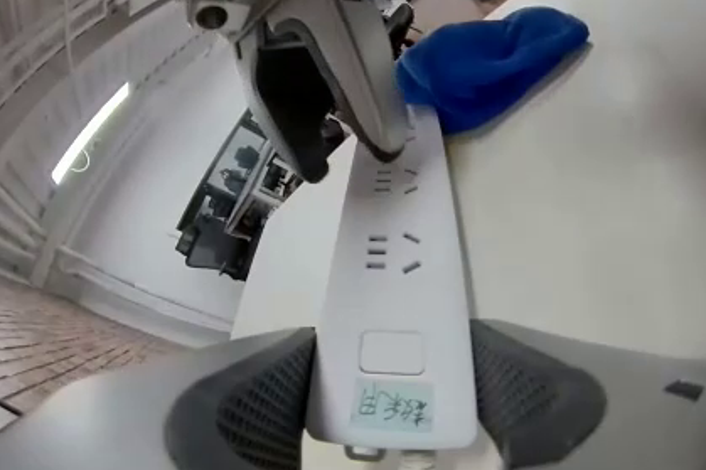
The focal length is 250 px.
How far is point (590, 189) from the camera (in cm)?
9.5
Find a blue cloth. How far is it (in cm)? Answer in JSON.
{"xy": [470, 71], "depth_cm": 16.6}
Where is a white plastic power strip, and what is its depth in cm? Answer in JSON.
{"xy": [391, 379], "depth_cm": 7.6}
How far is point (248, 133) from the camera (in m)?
3.98
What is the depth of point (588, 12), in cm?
12.5
